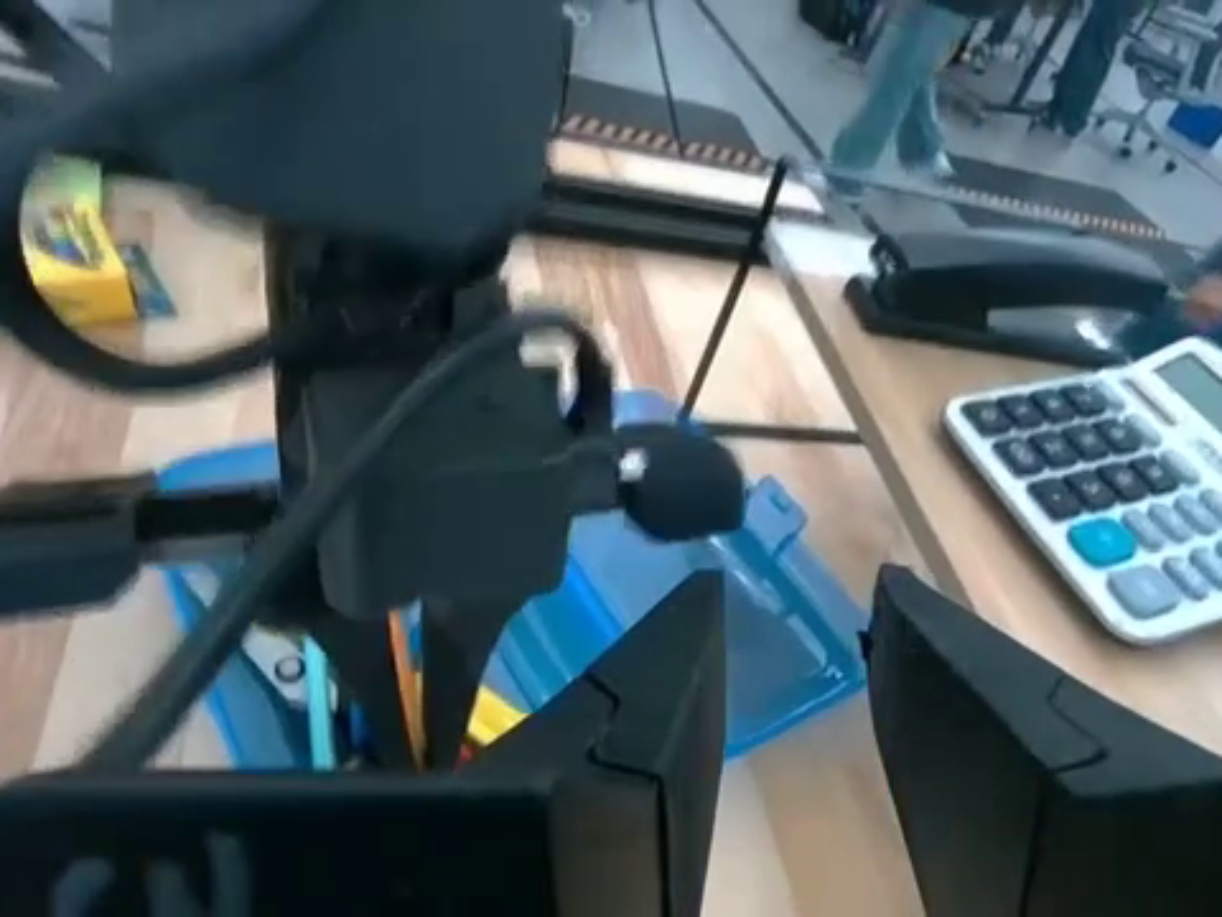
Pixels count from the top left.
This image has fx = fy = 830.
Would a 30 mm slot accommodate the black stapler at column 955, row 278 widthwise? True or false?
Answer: false
